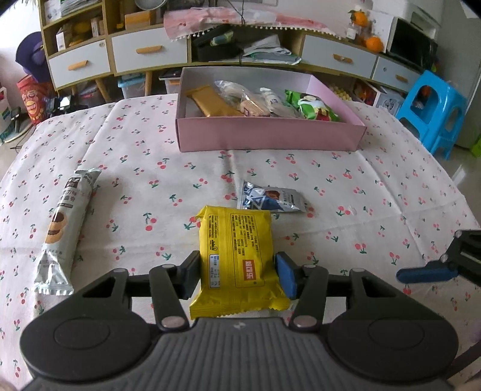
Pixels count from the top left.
In this photo, of the pink box and the yellow packet at (239, 280), the more distant one is the pink box.
In real life, the silver packet at (254, 197) is about 63mm long.
